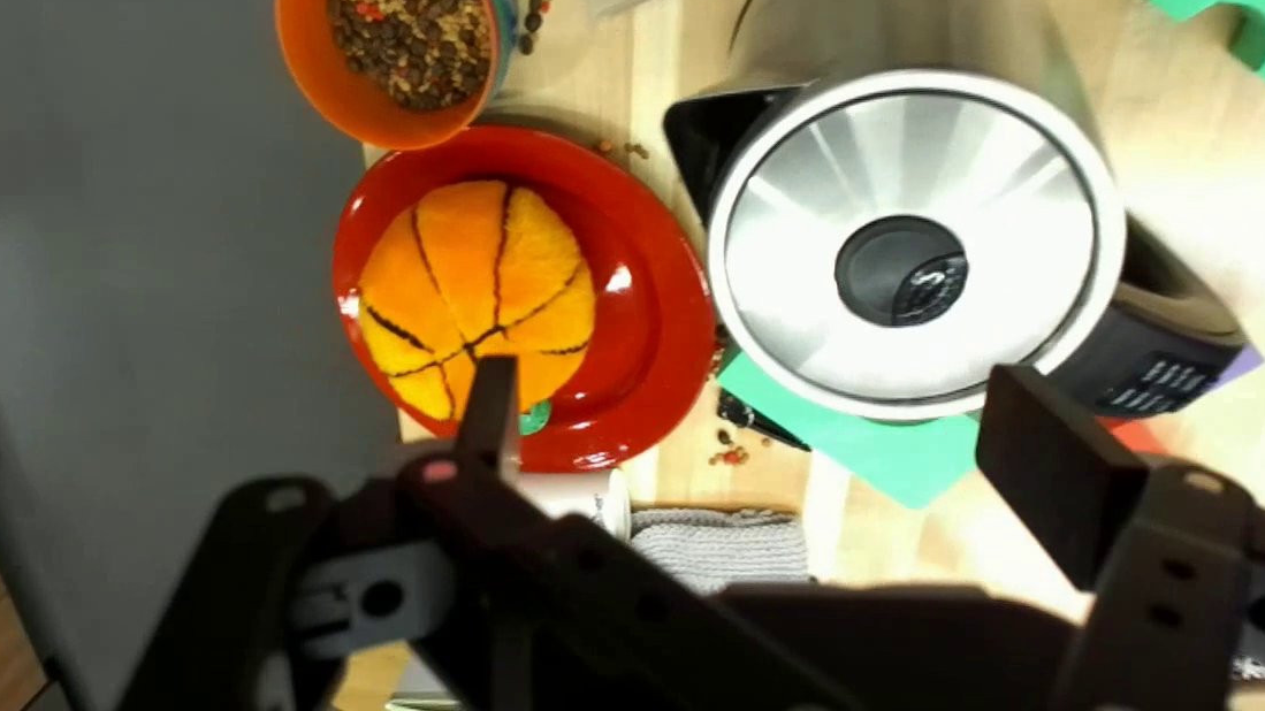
Operator: Set the gripper width for the dark round button: how wide is it?
Robot: It's about 3.7 cm across.
Operator: how far away is the dark round button from the camera in this shot
Robot: 25.3 cm.
